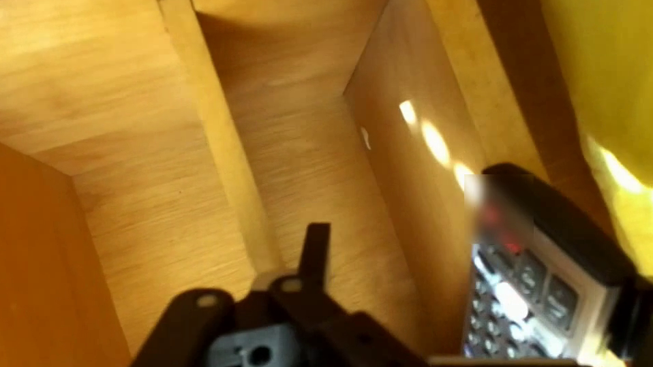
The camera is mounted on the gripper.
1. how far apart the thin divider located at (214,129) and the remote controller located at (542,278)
roughly 10.2 centimeters
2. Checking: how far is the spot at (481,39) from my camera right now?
It's about 17.0 centimeters away.
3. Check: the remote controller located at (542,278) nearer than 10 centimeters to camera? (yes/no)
No.
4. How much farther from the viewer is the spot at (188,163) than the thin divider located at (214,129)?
Approximately 13.7 centimeters.
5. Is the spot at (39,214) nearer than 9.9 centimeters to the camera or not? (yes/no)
No.
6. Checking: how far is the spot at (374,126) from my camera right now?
That's 26.8 centimeters.
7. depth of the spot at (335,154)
Around 30.2 centimeters.
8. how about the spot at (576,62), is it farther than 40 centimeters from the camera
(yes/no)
No.
